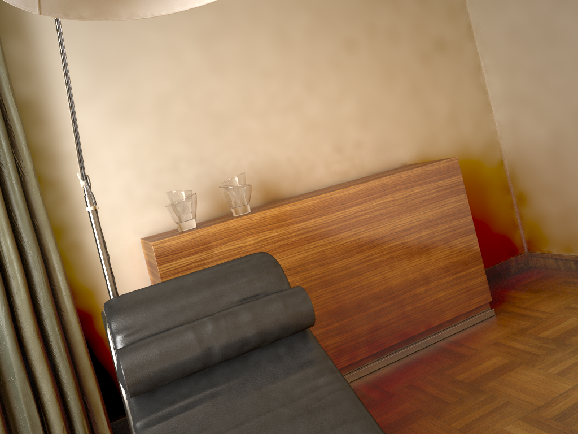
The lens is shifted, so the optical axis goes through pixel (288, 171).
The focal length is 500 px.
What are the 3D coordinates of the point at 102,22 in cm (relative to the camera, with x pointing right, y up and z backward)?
(-93, 74, -248)

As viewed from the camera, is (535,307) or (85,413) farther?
(535,307)

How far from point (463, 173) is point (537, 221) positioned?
1.95 ft

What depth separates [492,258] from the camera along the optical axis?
3328 millimetres

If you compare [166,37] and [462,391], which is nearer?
[462,391]

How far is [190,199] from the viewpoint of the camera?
7.33 ft

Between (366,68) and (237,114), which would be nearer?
(237,114)

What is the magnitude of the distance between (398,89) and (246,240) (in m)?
1.52

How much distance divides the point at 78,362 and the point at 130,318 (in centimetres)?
83

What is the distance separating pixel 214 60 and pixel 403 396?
6.19ft

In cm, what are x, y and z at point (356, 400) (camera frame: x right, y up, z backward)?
(18, -61, -133)

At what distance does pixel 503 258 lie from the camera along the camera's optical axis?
3.37 meters

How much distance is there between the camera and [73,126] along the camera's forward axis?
1.64 metres

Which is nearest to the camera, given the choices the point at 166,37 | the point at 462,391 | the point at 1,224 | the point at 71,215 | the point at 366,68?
the point at 1,224

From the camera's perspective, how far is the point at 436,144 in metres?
3.23

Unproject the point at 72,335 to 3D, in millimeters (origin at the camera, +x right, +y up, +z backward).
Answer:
(-907, -683, -2088)

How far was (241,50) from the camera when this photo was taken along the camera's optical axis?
2759 millimetres

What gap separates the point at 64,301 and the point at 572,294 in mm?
2614

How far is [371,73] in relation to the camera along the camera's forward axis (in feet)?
10.1

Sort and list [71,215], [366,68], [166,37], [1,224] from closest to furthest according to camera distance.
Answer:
[1,224]
[71,215]
[166,37]
[366,68]

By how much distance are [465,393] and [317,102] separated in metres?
1.67

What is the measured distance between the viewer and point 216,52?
2701 mm

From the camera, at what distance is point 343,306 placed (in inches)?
93.7
